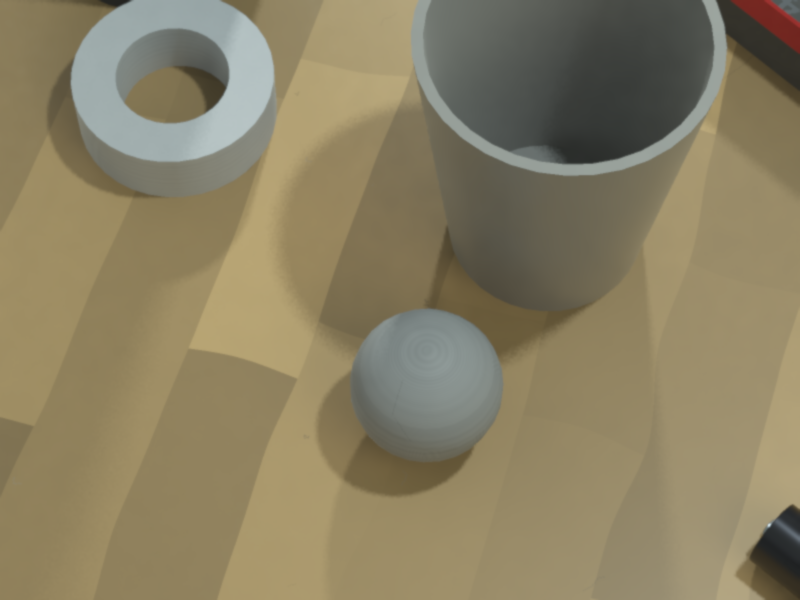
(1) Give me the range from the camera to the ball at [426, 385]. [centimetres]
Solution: 55.9
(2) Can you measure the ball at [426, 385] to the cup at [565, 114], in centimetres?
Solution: 10.3
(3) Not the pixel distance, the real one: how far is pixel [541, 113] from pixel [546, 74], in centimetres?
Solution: 1.6
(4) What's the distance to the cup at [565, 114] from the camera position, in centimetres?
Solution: 62.0
